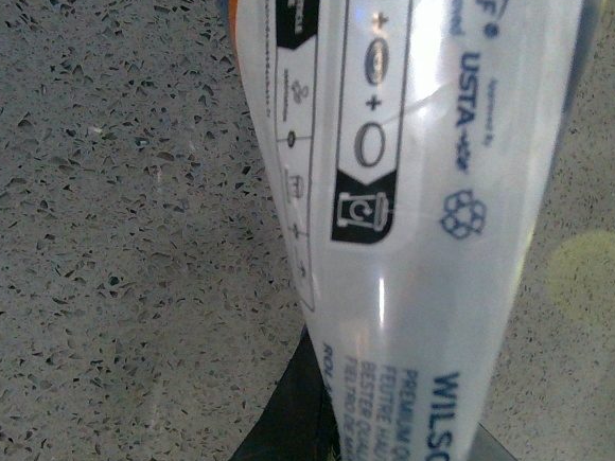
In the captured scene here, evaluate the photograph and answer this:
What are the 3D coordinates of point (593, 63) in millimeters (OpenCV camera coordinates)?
(150, -88, 220)

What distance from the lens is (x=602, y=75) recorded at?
0.225 m

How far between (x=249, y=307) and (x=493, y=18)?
12.0 centimetres

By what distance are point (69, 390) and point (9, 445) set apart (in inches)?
0.83

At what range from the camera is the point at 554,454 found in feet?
0.791

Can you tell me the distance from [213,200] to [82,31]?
0.196ft

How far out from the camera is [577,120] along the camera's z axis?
219mm

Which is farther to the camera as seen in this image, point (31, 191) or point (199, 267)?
point (199, 267)

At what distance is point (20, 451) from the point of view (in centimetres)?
12.2

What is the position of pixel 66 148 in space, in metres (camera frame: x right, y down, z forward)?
(-0.068, -0.023, 0.118)

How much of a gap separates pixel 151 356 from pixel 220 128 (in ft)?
0.252

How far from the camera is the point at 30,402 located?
12.2 centimetres

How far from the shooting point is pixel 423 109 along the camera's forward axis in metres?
0.051

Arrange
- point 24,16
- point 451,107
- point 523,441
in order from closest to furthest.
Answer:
point 451,107 → point 24,16 → point 523,441

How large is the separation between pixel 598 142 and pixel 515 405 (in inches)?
5.87

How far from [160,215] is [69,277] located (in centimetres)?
3.1

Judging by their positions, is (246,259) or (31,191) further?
(246,259)

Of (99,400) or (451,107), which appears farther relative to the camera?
(99,400)

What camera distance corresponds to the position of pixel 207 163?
0.135 metres

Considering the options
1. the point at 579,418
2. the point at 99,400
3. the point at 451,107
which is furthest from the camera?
the point at 579,418

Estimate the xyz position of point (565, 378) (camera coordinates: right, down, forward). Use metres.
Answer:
(0.147, 0.085, 0.239)

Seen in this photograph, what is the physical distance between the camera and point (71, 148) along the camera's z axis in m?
0.119

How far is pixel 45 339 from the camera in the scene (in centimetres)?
12.2
